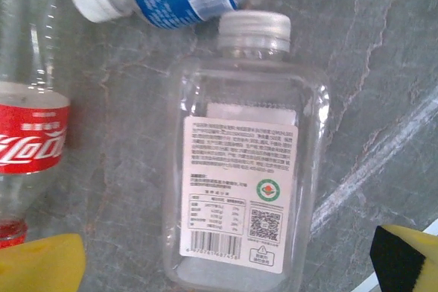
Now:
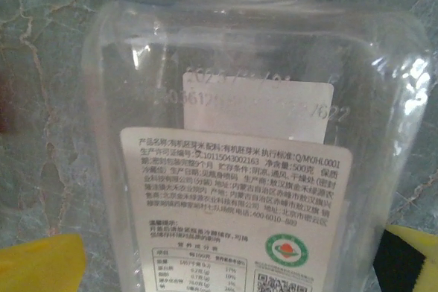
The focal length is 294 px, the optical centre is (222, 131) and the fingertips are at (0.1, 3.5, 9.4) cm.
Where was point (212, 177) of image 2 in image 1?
[229, 145]
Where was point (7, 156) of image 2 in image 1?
[68, 165]
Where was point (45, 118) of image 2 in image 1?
[103, 134]
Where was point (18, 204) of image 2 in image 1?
[66, 204]
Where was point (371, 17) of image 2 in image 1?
[306, 69]
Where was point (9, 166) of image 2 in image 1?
[67, 172]
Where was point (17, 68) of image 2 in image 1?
[92, 101]
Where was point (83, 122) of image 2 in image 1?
[130, 137]
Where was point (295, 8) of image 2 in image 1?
[271, 64]
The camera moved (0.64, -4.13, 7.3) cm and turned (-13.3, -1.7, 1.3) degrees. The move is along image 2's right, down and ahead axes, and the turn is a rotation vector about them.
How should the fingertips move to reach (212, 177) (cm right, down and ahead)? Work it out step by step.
In image 1: (229, 145)
Lens distortion: small
Without the rotation = (229, 145) rotated by (13.3, 1.7, -1.3) degrees = (237, 76)
Disparity in y = 76 − 177 = -101 px
Pixels from centre = 76 − 131 = -55 px
Depth = (focal length × move down − pixels from centre × move ahead) / disparity = (294 × (-4.13) − (-55) × 7.3) / (-101) = (-1214.22 − (-401.5)) / (-101) = -812.72 / (-101) = 8.0 cm
Right of the camera = (x − centre x) × depth / focal length = (212 − 222) × 8.0 / 294 = -0.3 cm
Down from the camera = (y − centre y) × depth / focal length = (177 − 131) × 8.0 / 294 = 1.3 cm
Offset = (right, down, depth) − fingertips = (-0.3, 1.3, 8.0) − (0.1, 3.5, 9.4) = (-0.4, -2.2, -1.4) cm
Would the fingertips close on that exact spot? no
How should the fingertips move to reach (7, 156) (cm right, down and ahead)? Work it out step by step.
In image 1: (68, 165)
Lens distortion: small
Without the rotation = (68, 165) rotated by (13.3, 1.7, -1.3) degrees = (79, 100)
Disparity in x = 79 − 7 = 72 px
Pixels from centre = 79 − 222 = -143 px
Depth = (focal length × move right − pixels from centre × move ahead) / disparity = (294 × 0.64 − (-143) × 7.3) / 72 = (188.16 − (-1043.9)) / 72 = 1232.06 / 72 = 17.1 cm
Right of the camera ≈ -12.7 cm
Down from the camera ≈ 1.5 cm
Offset = (right, down, depth) − fingertips = (-12.7, 1.5, 17.1) − (0.1, 3.5, 9.4) = (-12.8, -2.0, 7.7) cm
Would the fingertips close on that exact spot? no
